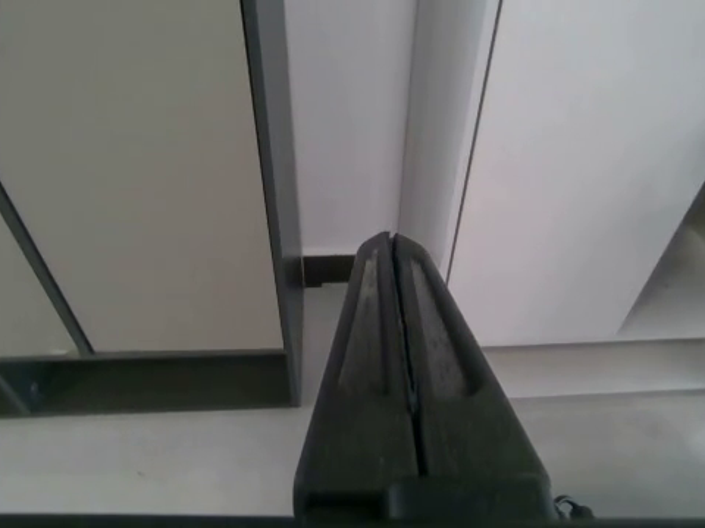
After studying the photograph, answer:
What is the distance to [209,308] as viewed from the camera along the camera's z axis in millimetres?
377

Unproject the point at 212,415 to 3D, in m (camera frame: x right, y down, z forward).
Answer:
(-0.140, 0.152, 0.475)

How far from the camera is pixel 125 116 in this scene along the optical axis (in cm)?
27.7

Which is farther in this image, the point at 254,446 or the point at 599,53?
the point at 254,446

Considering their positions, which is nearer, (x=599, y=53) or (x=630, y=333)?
(x=599, y=53)

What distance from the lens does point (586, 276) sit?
14.94 inches

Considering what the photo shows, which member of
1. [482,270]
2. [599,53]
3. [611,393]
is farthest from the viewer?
[611,393]

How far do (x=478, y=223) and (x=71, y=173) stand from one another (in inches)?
10.56

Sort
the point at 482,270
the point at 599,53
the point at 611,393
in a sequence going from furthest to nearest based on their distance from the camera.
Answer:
the point at 611,393
the point at 482,270
the point at 599,53

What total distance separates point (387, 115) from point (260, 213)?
217 mm

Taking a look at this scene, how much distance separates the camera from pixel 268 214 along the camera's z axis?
326 millimetres

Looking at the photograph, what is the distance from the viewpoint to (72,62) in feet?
0.850

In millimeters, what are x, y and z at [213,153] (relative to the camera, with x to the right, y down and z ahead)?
(-85, -68, 293)

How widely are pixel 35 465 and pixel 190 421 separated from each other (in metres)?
0.138

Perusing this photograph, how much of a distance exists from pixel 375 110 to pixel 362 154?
50 millimetres

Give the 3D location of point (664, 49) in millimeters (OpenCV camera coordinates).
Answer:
(174, -120, 266)

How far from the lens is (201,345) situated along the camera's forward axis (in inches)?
15.91

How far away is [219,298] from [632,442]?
419 mm

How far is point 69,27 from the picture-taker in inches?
9.79

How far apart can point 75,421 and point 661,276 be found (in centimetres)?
61.2

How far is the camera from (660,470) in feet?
1.466

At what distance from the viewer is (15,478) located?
1.389ft

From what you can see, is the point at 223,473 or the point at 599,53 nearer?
the point at 599,53
